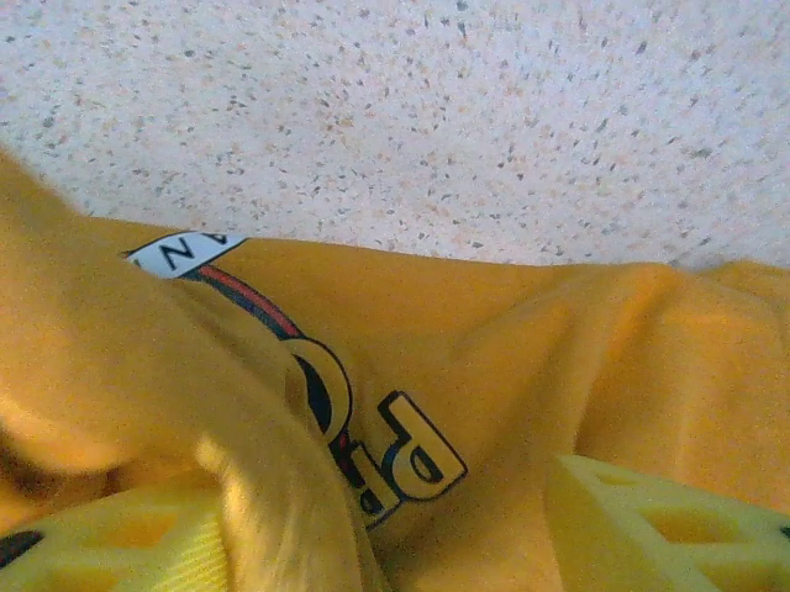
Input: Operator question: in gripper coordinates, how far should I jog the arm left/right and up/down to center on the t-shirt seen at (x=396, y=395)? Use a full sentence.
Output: Move the gripper 0.2 centimetres to the left and 2.4 centimetres down.
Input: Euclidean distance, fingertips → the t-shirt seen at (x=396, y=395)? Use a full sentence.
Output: From the end effector fingertips to the t-shirt seen at (x=396, y=395) it is 6.2 centimetres.
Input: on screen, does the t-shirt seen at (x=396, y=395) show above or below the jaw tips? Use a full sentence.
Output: The t-shirt seen at (x=396, y=395) appears above the jaw tips in the picture.
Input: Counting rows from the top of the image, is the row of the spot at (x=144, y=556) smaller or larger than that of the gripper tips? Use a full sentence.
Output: The row number is larger for the spot at (x=144, y=556).
